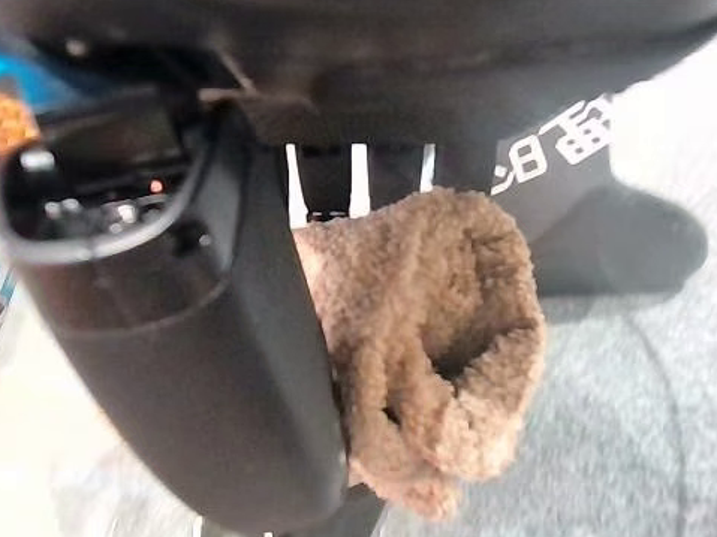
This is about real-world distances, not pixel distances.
**Question:** Point x=210, y=165 to point x=267, y=102, how far?
**Answer:** 14 millimetres

**Question:** What's the depth of point x=523, y=397 in this frame?
A) 84 millimetres B) 131 millimetres
**Answer:** A) 84 millimetres

**Question:** I need to know if point x=352, y=2 is closer than 30 millimetres to the camera.
A) No B) Yes
**Answer:** A) No

**Question:** Please tell me the depth of point x=313, y=105 as seen from the camera.
A) 39 millimetres B) 62 millimetres
**Answer:** B) 62 millimetres

**Question:** Please verify whether the lens is less than 40 millimetres from point x=153, y=430.
A) Yes B) No
**Answer:** B) No

